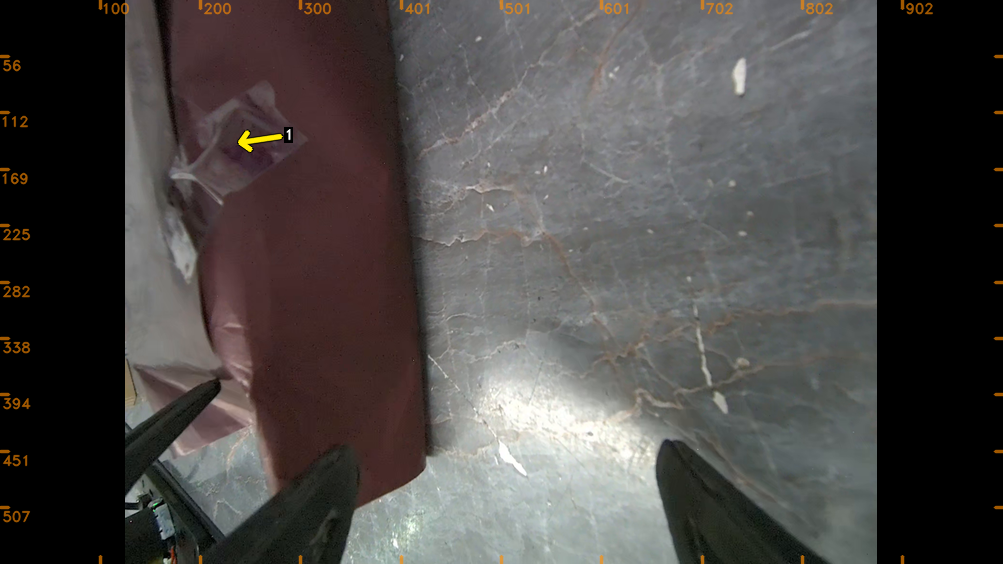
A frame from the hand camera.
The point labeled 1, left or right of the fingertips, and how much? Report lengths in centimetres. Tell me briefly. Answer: 8.7cm to the left.
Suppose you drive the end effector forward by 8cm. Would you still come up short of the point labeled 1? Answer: no
